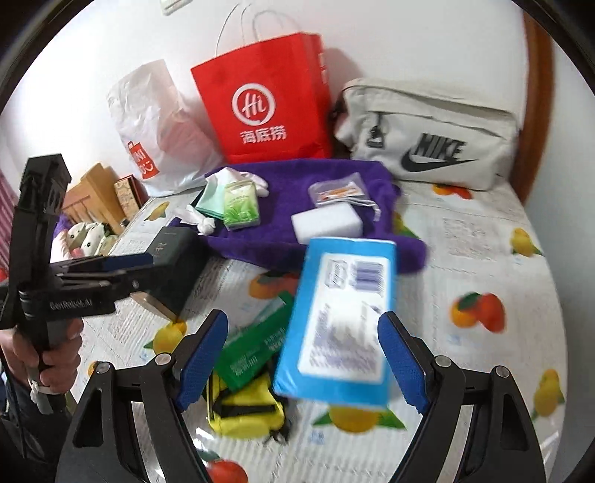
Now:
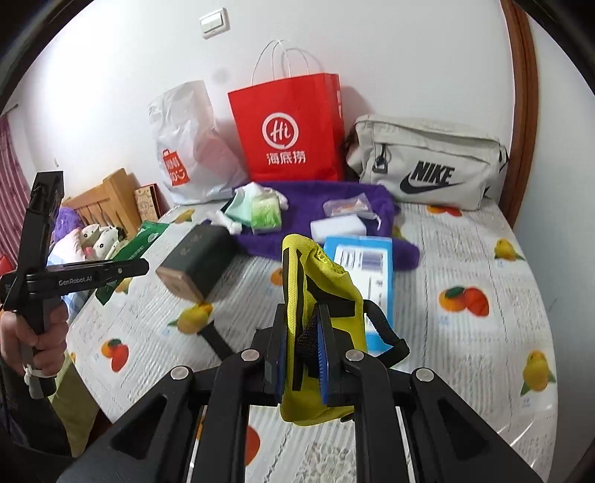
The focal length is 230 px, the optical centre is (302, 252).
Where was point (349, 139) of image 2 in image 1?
[337, 108]
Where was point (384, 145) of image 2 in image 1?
[380, 114]
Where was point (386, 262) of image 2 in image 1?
[386, 275]
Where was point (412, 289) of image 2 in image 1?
[417, 298]
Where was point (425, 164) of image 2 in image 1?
[429, 136]
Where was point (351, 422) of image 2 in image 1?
[343, 463]
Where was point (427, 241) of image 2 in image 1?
[435, 233]
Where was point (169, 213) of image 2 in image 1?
[144, 208]
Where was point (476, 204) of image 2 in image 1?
[488, 183]
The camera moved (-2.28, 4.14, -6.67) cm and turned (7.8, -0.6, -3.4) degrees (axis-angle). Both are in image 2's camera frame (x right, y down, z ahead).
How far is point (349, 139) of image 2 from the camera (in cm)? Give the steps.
Same point in image 1: (337, 108)
Lens distortion: too large to triangulate
Estimated depth ≈ 49.6 cm
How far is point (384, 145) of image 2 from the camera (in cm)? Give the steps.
Same point in image 1: (380, 114)
Lens distortion: too large to triangulate
Estimated depth ≈ 40.7 cm
